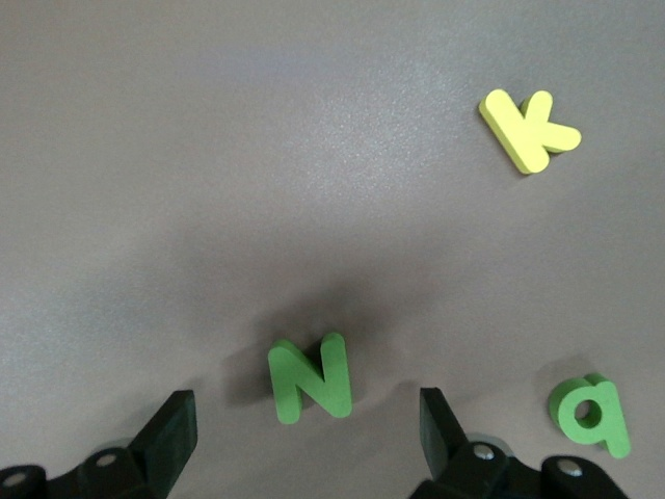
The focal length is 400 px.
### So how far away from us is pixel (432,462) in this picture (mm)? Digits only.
129

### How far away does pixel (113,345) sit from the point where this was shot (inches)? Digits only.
6.3

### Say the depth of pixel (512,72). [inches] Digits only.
5.8

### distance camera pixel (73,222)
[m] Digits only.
0.154

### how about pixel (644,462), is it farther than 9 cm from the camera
Yes

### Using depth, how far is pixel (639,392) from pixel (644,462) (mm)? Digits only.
30

